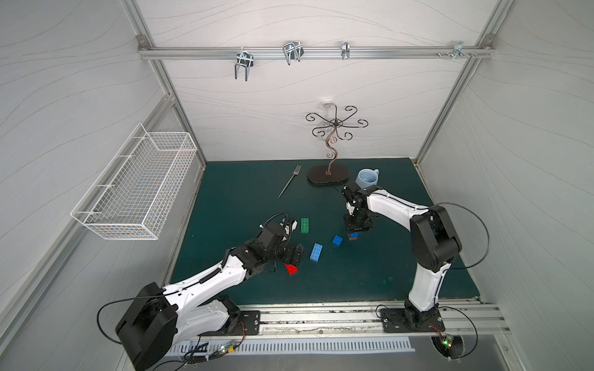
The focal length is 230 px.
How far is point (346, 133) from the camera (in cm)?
87.2
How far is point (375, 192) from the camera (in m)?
0.696
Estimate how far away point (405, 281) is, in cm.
84.3
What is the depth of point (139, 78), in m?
0.779
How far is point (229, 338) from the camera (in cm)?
71.8
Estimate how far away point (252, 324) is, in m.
0.745
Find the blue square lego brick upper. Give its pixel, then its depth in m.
(337, 240), 0.927 m
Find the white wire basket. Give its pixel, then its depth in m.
(132, 199), 0.688 m
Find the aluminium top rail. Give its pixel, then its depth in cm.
(144, 52), 78.0 cm
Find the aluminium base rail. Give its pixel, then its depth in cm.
(464, 319), 68.0 cm
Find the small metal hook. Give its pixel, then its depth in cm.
(345, 53), 79.6 cm
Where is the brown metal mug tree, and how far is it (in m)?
(323, 174), 1.168 m
